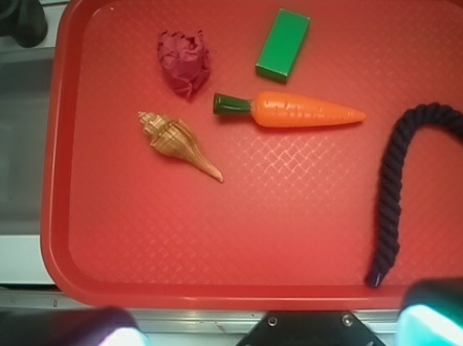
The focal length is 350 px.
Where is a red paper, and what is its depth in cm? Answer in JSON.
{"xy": [183, 62], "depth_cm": 25.8}
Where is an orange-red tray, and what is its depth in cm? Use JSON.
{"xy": [270, 247], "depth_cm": 28.6}
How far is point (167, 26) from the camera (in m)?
0.306
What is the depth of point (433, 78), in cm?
30.4
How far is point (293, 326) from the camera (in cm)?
26.8
